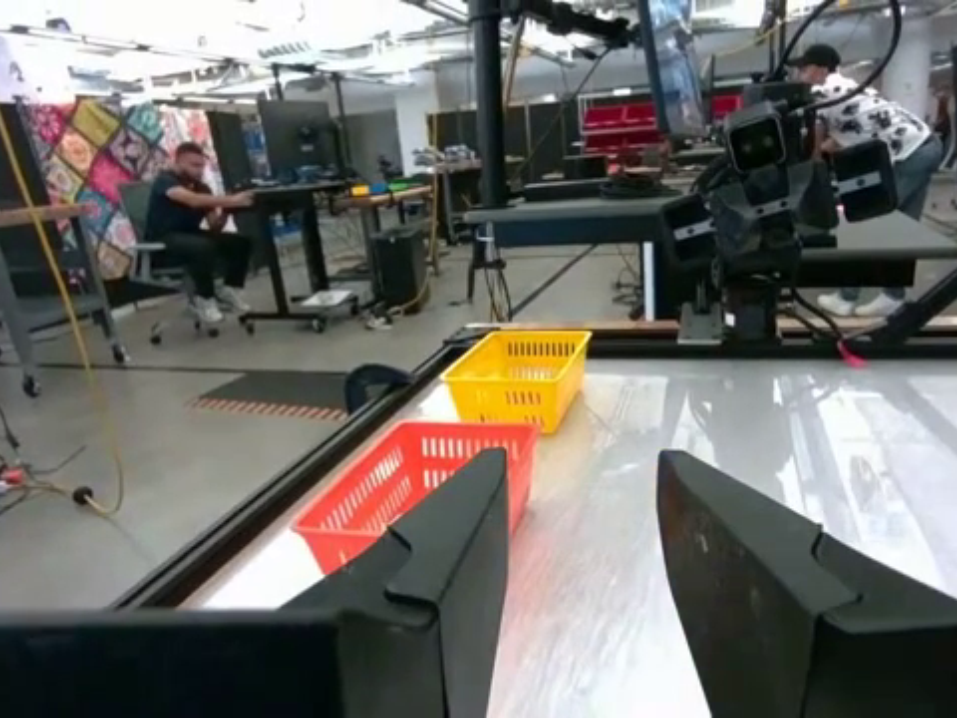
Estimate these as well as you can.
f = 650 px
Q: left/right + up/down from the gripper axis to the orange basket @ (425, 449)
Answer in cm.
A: Move the gripper 8.7cm to the left and 17.0cm down.
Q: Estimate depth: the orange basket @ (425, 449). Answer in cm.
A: Somewhere near 48.6cm.
